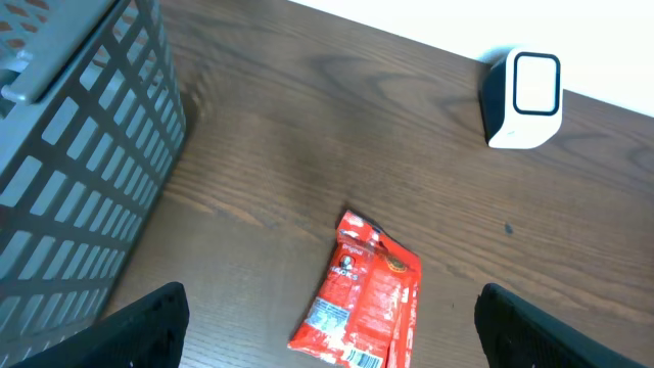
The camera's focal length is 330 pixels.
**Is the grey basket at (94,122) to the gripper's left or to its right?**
left

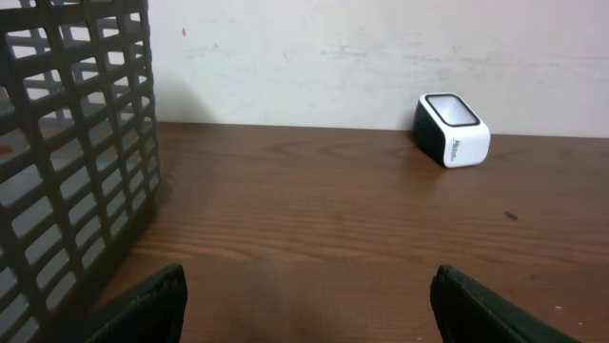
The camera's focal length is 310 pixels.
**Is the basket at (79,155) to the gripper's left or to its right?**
left

